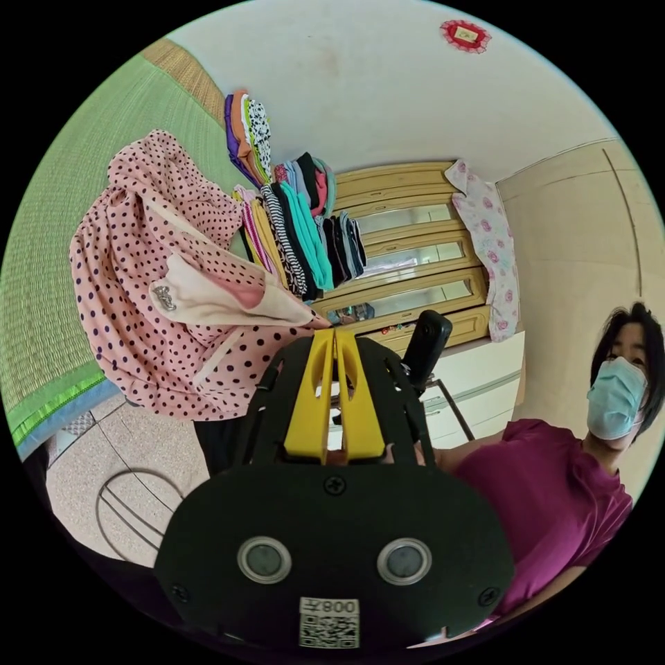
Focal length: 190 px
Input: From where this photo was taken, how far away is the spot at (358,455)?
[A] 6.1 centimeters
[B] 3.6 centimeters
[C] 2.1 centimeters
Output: A
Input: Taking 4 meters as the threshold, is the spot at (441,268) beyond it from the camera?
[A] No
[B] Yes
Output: A
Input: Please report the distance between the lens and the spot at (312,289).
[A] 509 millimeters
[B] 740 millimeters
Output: B
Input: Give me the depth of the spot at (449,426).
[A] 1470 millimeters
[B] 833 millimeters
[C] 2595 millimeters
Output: C
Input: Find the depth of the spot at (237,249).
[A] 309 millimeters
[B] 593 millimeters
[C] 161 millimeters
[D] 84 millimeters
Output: B
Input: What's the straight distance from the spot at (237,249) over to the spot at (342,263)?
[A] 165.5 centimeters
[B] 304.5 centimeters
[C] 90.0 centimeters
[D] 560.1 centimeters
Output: C
